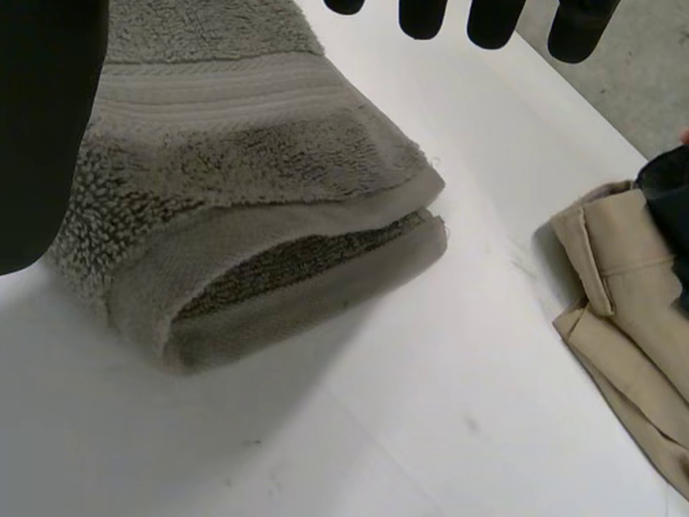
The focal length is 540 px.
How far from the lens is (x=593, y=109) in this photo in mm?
600

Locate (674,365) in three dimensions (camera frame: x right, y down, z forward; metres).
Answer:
(0.152, 0.049, 0.257)

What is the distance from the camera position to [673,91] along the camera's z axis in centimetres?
56.3

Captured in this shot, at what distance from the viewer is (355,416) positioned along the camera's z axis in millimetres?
189

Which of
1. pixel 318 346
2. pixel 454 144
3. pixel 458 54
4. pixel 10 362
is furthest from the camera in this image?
pixel 458 54

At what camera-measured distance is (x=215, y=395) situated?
16.4cm

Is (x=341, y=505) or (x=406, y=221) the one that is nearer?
(x=341, y=505)

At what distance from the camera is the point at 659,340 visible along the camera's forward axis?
260 millimetres

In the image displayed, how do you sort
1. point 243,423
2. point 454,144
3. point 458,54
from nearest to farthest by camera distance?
point 243,423
point 454,144
point 458,54

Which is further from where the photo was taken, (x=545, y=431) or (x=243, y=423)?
(x=545, y=431)

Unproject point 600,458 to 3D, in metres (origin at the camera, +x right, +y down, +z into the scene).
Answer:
(0.115, 0.090, 0.252)

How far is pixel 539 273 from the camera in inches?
12.25

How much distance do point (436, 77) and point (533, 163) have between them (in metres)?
0.096

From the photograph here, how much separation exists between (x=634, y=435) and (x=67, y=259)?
0.265 metres

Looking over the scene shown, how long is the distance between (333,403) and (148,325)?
0.229 feet

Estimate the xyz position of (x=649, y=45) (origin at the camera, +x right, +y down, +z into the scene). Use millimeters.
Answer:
(315, -219, 553)

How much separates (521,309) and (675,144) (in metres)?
0.430

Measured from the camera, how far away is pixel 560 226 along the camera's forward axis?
301 millimetres

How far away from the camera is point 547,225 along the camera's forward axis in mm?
353

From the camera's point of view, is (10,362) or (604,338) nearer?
(10,362)

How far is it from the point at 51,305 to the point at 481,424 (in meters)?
0.164

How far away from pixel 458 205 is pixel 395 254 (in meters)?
0.076

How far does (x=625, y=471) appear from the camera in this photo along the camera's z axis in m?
0.257
